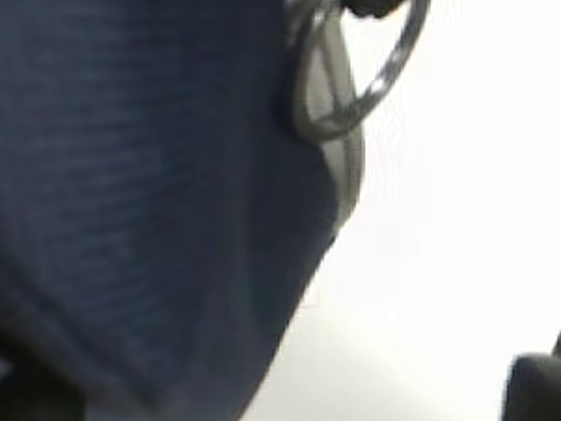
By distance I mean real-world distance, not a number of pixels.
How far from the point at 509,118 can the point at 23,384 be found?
0.824 feet

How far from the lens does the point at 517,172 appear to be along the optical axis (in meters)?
0.318

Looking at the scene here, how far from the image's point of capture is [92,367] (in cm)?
9.7

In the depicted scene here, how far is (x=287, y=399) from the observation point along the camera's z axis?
27.0 centimetres

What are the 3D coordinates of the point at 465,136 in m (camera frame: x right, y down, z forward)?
(0.063, -0.025, 0.314)

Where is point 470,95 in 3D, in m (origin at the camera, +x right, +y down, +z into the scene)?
(0.066, -0.040, 0.319)

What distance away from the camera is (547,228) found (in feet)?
1.041

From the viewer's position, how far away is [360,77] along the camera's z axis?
30.4cm

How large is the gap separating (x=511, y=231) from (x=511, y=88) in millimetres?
53

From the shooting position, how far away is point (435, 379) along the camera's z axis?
28.8 cm

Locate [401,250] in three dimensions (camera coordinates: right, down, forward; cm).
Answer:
(3.9, 1.3, 29.5)

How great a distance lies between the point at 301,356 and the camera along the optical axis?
10.80 inches

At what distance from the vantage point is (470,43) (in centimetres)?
32.4

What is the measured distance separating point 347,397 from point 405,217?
6.2 centimetres

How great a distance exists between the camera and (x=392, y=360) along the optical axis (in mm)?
285
